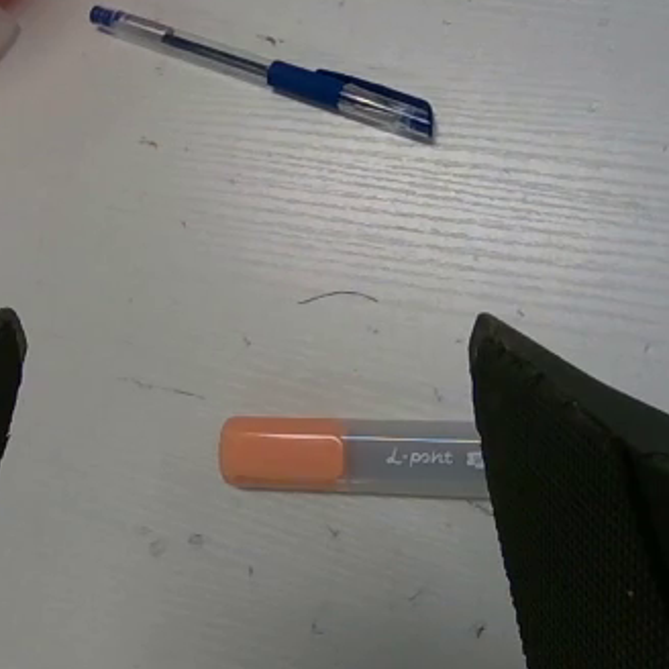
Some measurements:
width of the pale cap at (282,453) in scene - 2.3 centimetres
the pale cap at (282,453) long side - 4.4 centimetres
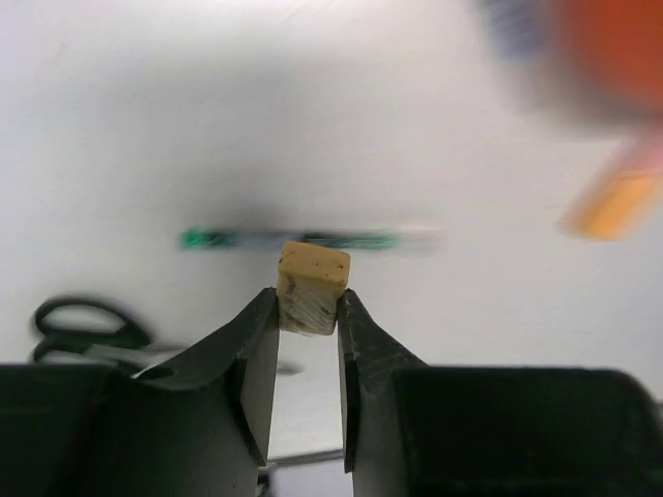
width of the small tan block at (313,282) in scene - 2.1 centimetres
